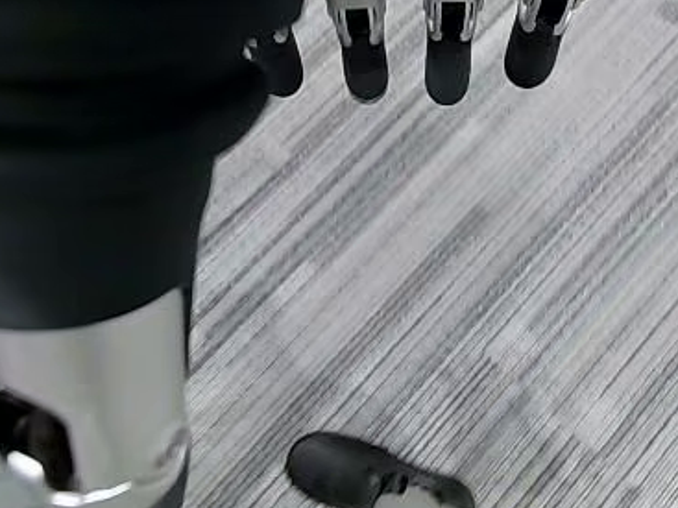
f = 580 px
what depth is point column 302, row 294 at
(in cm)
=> 62.5 cm
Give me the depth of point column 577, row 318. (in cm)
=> 58.0 cm
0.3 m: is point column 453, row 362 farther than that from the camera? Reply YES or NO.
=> YES
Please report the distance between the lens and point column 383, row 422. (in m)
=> 0.588 m
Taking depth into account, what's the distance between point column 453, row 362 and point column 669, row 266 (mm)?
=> 245 mm
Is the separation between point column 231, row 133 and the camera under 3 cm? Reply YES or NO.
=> NO
